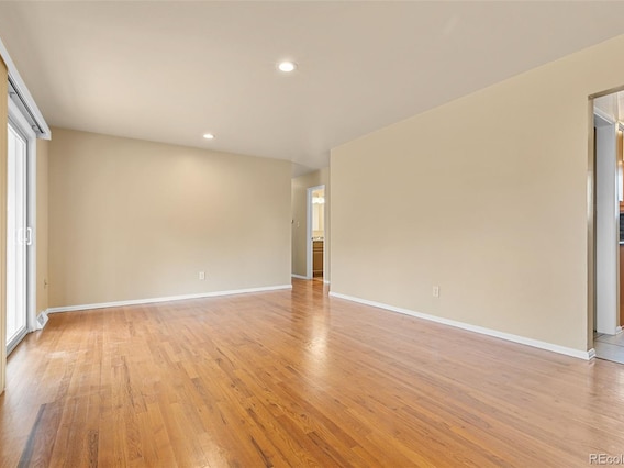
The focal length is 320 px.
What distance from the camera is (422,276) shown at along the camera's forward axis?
155 inches

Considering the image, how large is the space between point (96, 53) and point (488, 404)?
3717mm

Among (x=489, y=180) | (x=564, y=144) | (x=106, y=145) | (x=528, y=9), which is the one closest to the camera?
(x=528, y=9)

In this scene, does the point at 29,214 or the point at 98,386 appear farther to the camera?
the point at 29,214

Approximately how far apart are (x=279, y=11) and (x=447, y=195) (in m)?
2.55

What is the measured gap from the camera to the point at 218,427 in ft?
5.60

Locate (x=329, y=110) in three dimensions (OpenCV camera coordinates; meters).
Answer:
(0.20, -1.44, 3.78)

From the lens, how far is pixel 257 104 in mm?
3600

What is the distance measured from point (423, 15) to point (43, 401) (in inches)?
136

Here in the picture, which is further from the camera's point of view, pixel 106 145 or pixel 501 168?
pixel 106 145

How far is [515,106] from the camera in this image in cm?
304

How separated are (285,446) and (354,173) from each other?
406 cm

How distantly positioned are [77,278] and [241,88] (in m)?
3.49

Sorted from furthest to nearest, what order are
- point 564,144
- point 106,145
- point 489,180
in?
point 106,145 > point 489,180 > point 564,144

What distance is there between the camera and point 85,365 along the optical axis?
100 inches

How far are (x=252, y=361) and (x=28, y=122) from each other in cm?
321

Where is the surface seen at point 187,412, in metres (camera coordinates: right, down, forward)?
(-0.72, 1.03, 1.85)

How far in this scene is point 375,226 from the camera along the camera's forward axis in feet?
15.2

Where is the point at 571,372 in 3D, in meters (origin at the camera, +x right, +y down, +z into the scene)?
(1.89, 1.01, 2.38)

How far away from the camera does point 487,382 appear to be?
7.33 feet

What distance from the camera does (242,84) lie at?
10.1 feet

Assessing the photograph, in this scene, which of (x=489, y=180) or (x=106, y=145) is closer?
(x=489, y=180)

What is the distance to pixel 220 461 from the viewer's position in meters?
1.44
